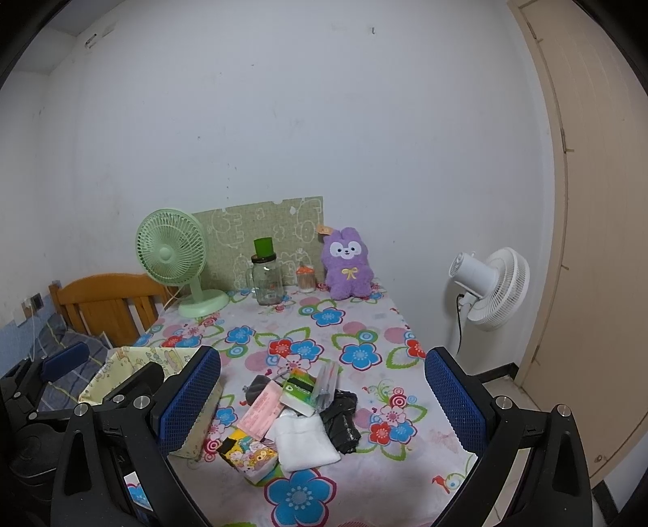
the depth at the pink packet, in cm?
31.1

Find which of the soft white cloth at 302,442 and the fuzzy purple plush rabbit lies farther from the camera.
fuzzy purple plush rabbit

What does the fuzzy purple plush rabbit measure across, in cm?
12.3

